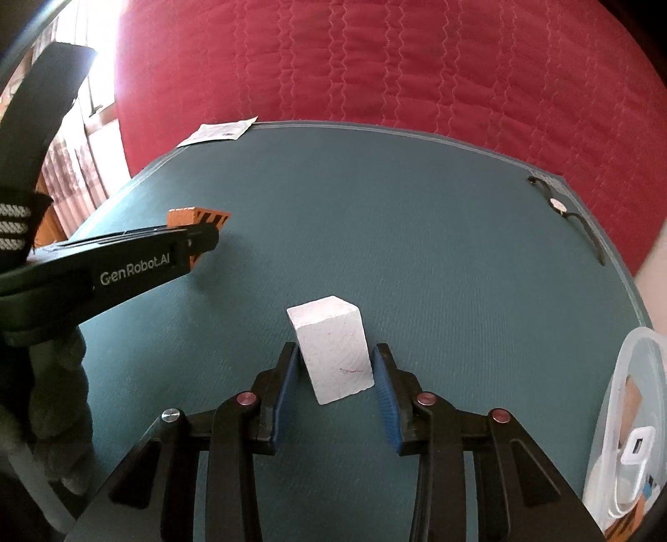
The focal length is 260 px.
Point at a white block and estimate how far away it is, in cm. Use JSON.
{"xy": [333, 346], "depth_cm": 10.6}
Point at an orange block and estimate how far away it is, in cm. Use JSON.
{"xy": [183, 215], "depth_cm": 14.1}
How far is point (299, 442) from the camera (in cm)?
9.9
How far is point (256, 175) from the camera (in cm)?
26.2
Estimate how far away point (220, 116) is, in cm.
43.6
